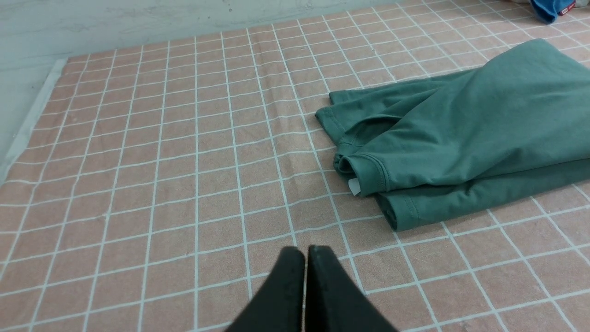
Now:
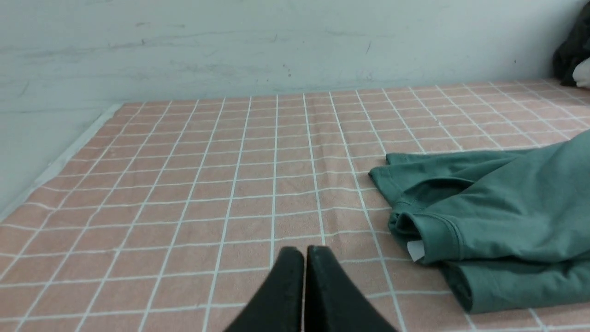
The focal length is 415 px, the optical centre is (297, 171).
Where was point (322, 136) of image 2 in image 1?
[271, 77]
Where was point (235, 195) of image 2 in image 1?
[199, 150]
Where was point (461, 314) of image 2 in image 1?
[390, 232]
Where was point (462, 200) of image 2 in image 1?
[391, 135]
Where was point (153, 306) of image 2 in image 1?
[150, 260]
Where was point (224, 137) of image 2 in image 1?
[177, 88]
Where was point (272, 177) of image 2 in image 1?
[230, 128]
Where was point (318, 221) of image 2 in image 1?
[275, 166]
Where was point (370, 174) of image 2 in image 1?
[317, 115]
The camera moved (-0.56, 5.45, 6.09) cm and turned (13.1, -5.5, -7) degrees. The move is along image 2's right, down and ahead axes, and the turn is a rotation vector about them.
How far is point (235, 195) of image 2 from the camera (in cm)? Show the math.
Match in image 1: (199, 150)
Lens distortion: small
With the camera's turn undone = (199, 150) rotated by (-13.1, 5.5, 7) degrees = (237, 236)
Parallax in y = 236 - 195 = 41 px
Pixels from centre = 236 - 171 = 65 px
Depth = (focal length * move down - pixels from centre * move ahead) / parallax = (415 * 5.45 - 65 * 6.09) / 41 = (2261.75 - 395.85) / 41 = 1865.9 / 41 = 45.5 cm
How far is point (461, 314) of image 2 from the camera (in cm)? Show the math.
Match in image 1: (390, 232)
Lens distortion: small
With the camera's turn undone = (390, 232) rotated by (-13.1, 5.5, 7) degrees = (426, 352)
Parallax in y = 352 - 314 = 38 px
Pixels from centre = 352 - 171 = 181 px
Depth = (focal length * move down - pixels from centre * move ahead) / parallax = (415 * 5.45 - 181 * 6.09) / 38 = (2261.75 - 1102.29) / 38 = 1159.46 / 38 = 30.5 cm
